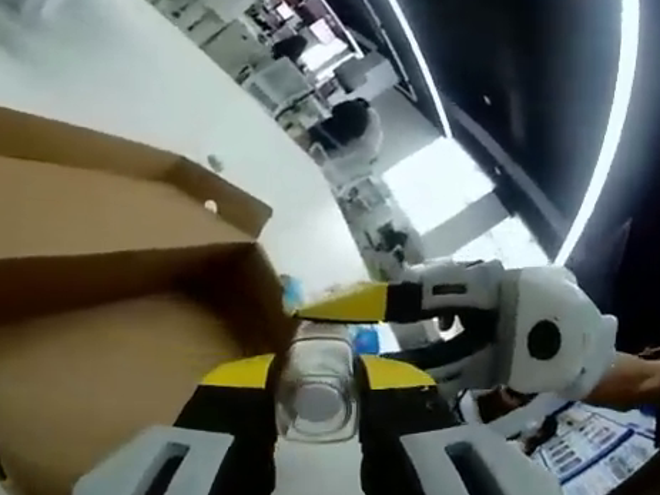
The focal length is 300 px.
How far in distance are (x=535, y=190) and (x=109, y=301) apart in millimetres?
4853

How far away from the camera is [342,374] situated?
0.319 feet

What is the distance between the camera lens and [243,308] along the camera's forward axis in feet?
1.040

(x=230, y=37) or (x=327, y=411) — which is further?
(x=230, y=37)

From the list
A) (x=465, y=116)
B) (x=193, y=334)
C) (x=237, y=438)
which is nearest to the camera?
(x=237, y=438)

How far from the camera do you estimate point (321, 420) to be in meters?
0.087

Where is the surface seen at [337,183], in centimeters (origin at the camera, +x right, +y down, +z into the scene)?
(8.7, -74.2, 345.2)

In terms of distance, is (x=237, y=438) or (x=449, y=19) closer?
(x=237, y=438)

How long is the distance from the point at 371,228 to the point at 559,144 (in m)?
3.349

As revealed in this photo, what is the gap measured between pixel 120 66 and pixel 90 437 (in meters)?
0.527

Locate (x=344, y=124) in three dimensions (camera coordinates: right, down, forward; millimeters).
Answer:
(182, -1432, 3342)

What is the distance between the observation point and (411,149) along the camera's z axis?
19.190 feet

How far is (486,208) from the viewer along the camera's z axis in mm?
4953

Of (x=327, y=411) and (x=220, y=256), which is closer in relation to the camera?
(x=327, y=411)

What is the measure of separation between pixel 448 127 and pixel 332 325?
631.0cm

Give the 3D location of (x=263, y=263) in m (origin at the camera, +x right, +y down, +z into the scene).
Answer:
(-0.069, 0.016, 0.305)

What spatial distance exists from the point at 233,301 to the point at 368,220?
4947 mm

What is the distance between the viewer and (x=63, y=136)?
178 mm

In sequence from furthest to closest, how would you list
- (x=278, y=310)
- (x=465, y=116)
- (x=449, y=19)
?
(x=465, y=116)
(x=449, y=19)
(x=278, y=310)

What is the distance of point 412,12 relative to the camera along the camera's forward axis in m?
3.404

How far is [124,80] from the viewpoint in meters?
0.348

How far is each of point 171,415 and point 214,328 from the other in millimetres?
118

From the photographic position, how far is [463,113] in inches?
185.25
